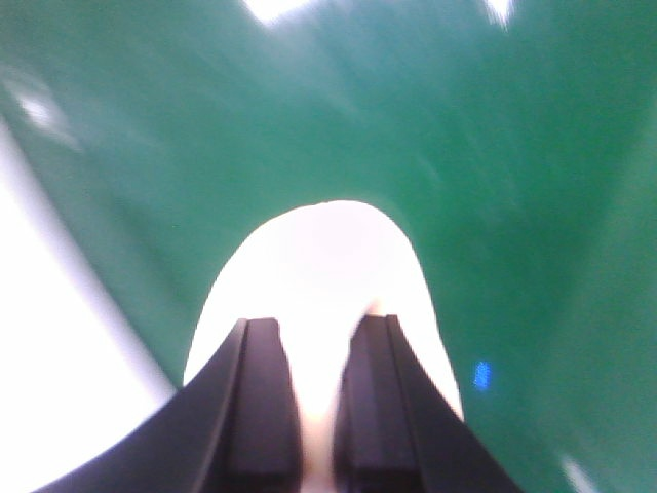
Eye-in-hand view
Point to a cream ball, then give the depth in cm. It may not be in the frame, in which case answer 'skip'. Answer: x=319, y=258, 12.0 centimeters
